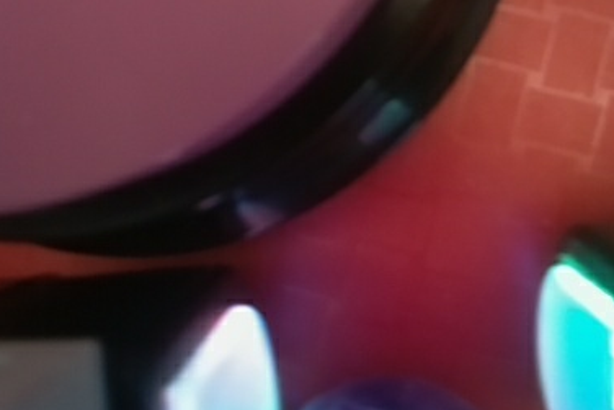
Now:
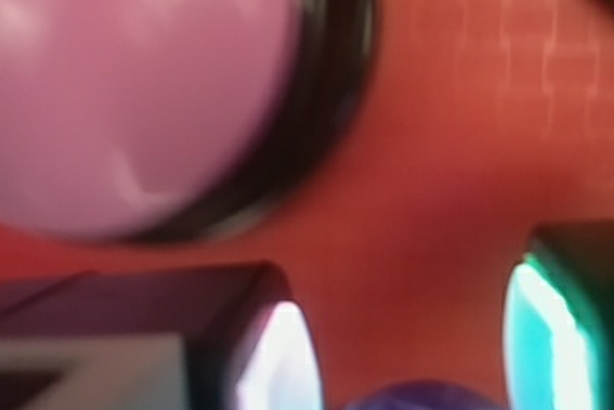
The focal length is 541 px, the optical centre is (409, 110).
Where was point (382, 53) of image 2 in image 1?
[497, 19]
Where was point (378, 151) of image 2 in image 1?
[456, 172]
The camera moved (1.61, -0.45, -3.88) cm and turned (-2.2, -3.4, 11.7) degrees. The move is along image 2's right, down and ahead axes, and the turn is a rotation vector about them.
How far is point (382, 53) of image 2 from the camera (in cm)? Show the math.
Same point in image 1: (497, 19)
Lens distortion: small
Corrected for the turn = (497, 19) rotated by (2.2, 3.4, -11.7) degrees = (508, -23)
Disparity in x = 508 − 382 = 126 px
Pixels from centre = 508 − 409 = 99 px
Depth = (focal length × move right − pixels from centre × move ahead) / disparity = (541 × 1.61 − 99 × (-3.88)) / 126 = (871.01 − (-384.12)) / 126 = 1255.13 / 126 = 10.0 cm
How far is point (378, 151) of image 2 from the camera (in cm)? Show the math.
Same point in image 1: (456, 172)
Lens distortion: small
Corrected for the turn = (456, 172) rotated by (2.2, 3.4, -11.7) degrees = (498, 137)
Disparity in x = 498 − 378 = 120 px
Pixels from centre = 498 − 409 = 89 px
Depth = (focal length × move right − pixels from centre × move ahead) / disparity = (541 × 1.61 − 89 × (-3.88)) / 120 = (871.01 − (-345.32)) / 120 = 1216.33 / 120 = 10.1 cm
